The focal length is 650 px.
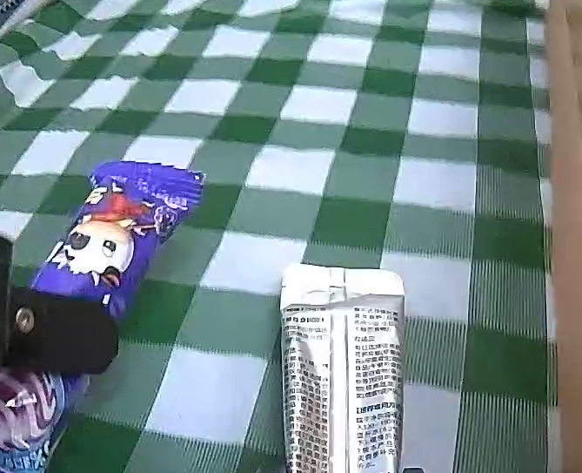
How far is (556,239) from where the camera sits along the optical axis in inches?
9.08

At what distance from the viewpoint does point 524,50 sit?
1.170 ft

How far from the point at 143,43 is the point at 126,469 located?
0.286 m

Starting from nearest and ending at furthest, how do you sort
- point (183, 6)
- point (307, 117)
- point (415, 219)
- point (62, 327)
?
point (62, 327) < point (415, 219) < point (307, 117) < point (183, 6)

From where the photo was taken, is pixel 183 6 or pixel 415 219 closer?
pixel 415 219

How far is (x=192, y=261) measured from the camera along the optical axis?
24.3 centimetres

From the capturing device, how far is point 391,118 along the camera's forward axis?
1.018 feet

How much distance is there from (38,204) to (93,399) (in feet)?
0.375

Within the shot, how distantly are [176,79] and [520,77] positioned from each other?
0.189 metres

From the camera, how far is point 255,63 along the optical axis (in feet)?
1.171

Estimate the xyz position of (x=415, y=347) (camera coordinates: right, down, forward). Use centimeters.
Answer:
(4.0, 3.6, 20.6)

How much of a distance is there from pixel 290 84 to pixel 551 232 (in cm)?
16.1

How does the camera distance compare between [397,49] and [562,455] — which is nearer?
[562,455]

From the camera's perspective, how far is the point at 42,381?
0.150 m

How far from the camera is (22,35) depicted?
38.4 centimetres

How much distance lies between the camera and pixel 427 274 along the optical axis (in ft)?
0.755

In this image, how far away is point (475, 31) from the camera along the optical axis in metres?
0.375

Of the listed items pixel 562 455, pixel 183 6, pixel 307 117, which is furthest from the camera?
pixel 183 6

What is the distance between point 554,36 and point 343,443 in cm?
26.9

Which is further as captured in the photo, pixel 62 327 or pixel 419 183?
pixel 419 183

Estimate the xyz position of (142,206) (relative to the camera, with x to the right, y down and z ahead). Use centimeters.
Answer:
(-4.6, -1.0, 19.6)

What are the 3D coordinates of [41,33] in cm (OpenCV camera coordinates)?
(-16.8, -14.0, 40.1)

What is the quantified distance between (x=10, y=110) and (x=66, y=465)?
0.231m
